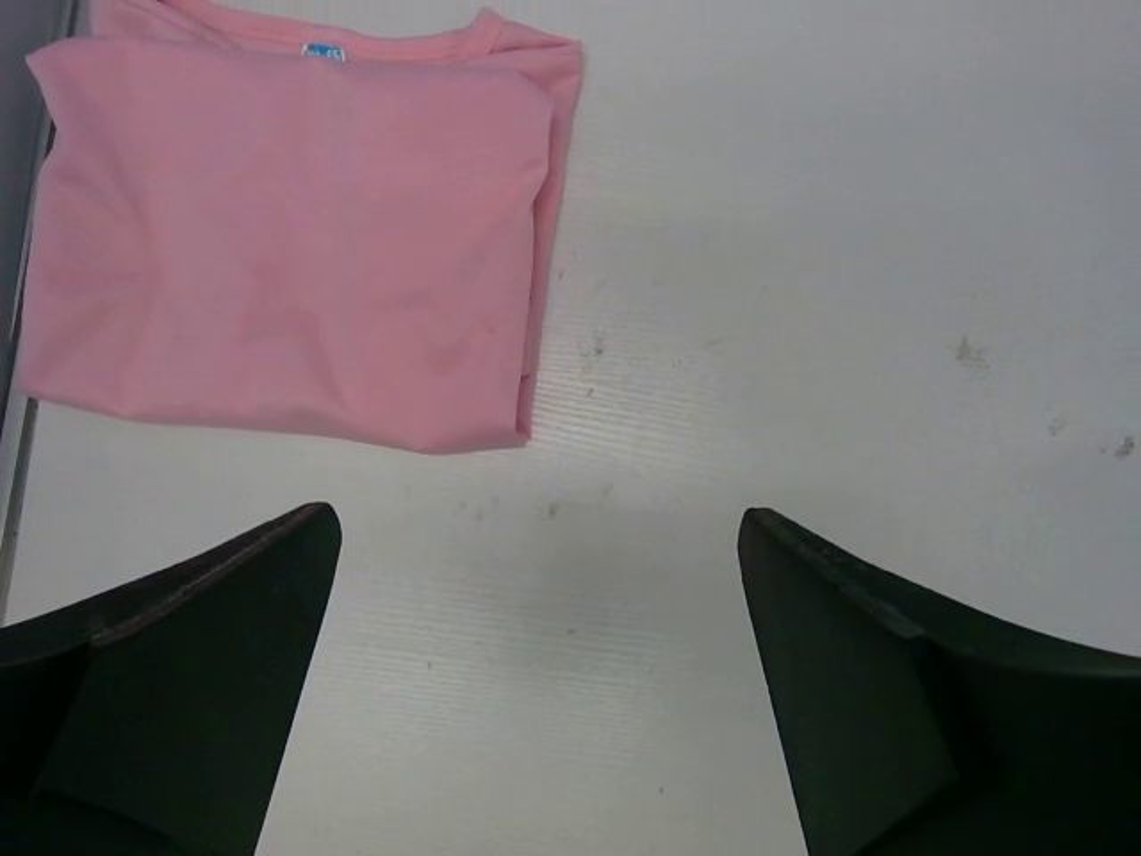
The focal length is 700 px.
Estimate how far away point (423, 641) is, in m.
0.359
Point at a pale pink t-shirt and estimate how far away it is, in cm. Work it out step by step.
Pixel: (287, 239)
Edge pixels: (34, 215), (552, 235)
Apparent size = √((552 - 34)² + (235 - 215)²) = 518 px
Real size ≈ 25.8 cm
Distance from the camera = focal length × real size / apparent size = 700 × 25.8 / 518 = 34.9 cm
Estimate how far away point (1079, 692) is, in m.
0.052
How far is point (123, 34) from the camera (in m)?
0.357
